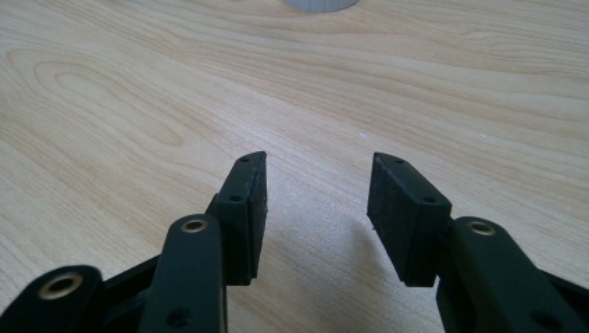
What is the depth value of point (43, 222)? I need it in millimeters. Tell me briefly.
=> Measured from the camera, point (43, 222) is 123 mm away.
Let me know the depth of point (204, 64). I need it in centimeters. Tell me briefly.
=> The camera sees point (204, 64) at a depth of 17.7 cm.
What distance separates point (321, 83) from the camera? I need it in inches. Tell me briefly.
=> Point (321, 83) lies at roughly 6.4 in from the camera.
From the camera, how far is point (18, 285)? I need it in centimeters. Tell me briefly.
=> Relative to the camera, point (18, 285) sits at a depth of 10.9 cm.
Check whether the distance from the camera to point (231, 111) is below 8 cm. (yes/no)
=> no
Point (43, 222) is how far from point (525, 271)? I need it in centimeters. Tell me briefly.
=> The distance of point (525, 271) from point (43, 222) is about 16.0 cm.
